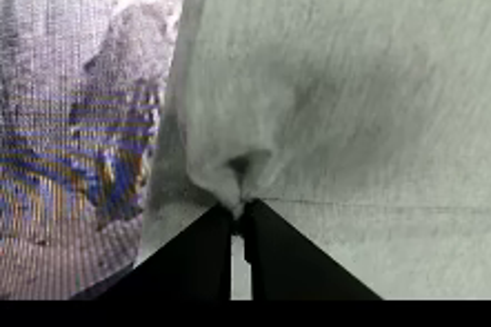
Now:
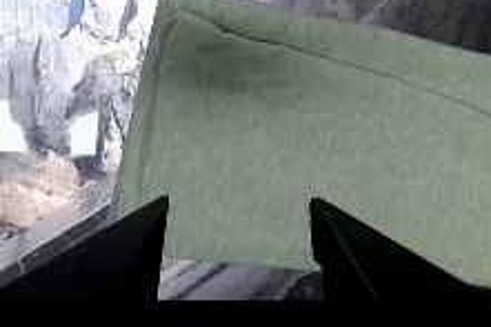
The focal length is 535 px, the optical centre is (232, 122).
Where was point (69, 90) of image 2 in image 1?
[78, 70]
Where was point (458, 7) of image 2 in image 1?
out of view
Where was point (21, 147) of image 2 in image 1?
out of view
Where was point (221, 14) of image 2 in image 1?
moved
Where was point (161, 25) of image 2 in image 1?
moved
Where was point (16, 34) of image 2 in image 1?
out of view
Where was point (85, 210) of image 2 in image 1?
[108, 266]
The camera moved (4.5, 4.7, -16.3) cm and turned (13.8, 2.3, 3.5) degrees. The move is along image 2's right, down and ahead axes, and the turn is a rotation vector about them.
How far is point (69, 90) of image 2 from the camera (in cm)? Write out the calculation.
In image 1: (78, 70)
Lens distortion: small
Without the rotation = (78, 70) rotated by (-13.8, -2.3, -3.5) degrees = (54, 210)
Parallax in y = 210 - 90 = 120 px
Pixels from centre = 210 - 122 = 88 px
Depth = (focal length * move down - pixels from centre * move ahead) / parallax = (535 * 4.7 - 88 * (-16.3)) / 120 = (2514.5 - (-1434.4)) / 120 = 3948.9 / 120 = 32.9 cm
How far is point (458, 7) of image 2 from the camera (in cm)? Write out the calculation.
In image 1: out of view, so can't triangulate
Depth by eye: about 39.6 cm
